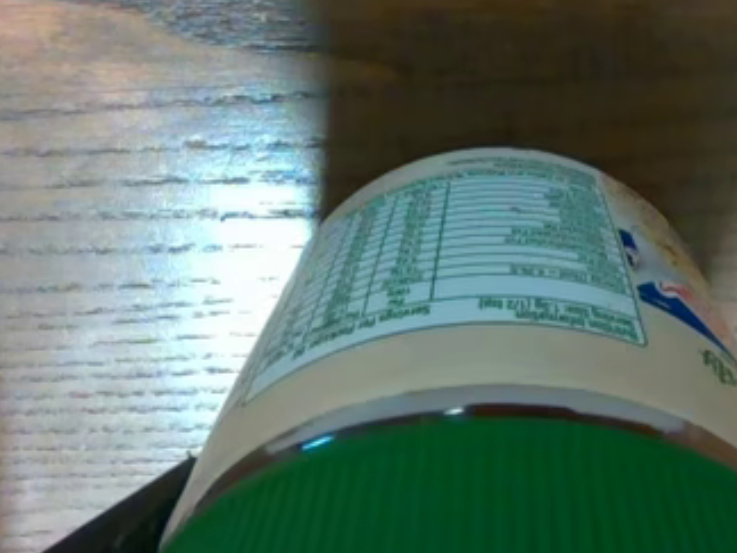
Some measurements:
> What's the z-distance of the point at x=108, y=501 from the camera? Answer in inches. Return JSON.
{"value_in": 6.1}
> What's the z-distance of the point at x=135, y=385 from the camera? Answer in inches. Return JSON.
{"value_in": 5.5}
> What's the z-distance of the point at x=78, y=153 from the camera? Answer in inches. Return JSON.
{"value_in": 4.7}
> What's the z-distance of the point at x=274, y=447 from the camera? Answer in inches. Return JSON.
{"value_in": 2.5}
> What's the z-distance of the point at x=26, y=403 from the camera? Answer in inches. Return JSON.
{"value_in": 5.8}
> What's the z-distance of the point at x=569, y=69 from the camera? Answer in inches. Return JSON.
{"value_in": 4.0}
